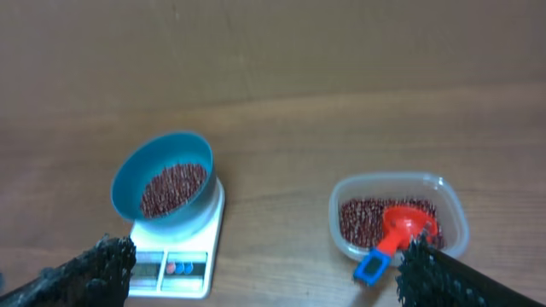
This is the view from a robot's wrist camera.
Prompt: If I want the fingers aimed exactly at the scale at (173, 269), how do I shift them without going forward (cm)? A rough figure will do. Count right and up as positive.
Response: (-15, -26)

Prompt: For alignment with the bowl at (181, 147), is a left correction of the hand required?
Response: Yes

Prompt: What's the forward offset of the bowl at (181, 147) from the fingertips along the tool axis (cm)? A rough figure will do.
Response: 38

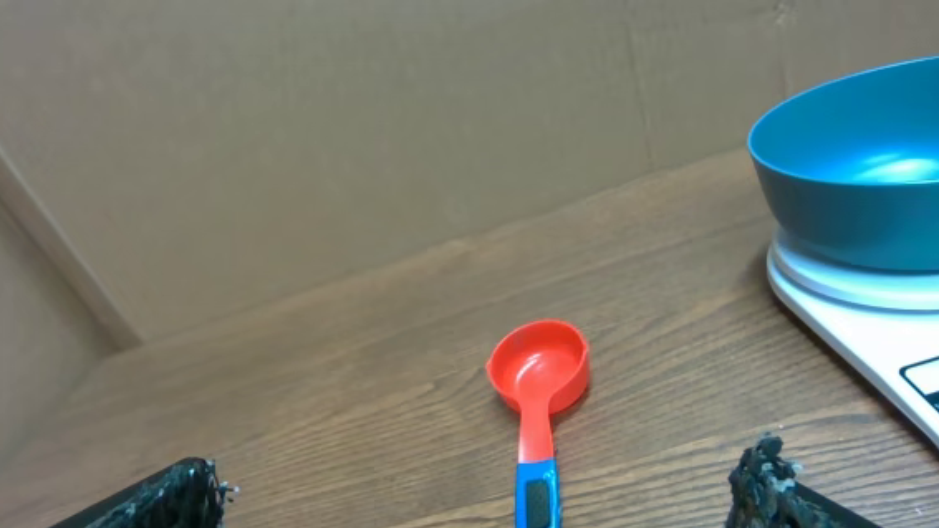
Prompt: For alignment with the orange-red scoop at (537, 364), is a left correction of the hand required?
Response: No

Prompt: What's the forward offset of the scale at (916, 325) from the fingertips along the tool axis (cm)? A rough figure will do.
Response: 16

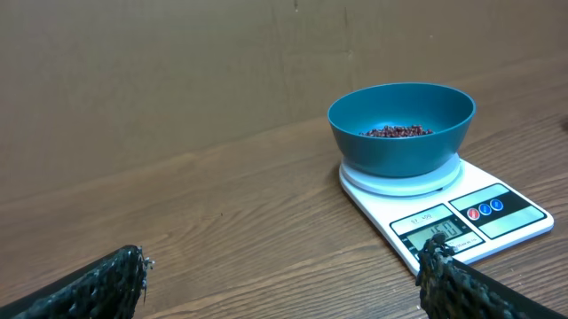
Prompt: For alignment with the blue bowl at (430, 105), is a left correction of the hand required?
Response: No

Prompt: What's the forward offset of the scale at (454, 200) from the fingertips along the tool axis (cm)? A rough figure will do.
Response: 19

